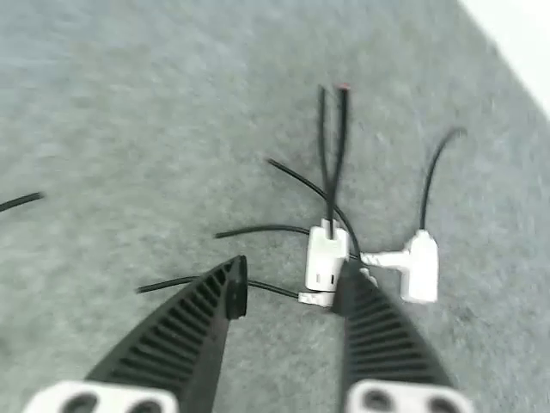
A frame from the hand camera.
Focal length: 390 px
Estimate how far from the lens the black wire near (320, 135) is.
350 millimeters
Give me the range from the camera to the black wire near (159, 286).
300 millimeters
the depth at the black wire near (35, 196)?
307 millimeters
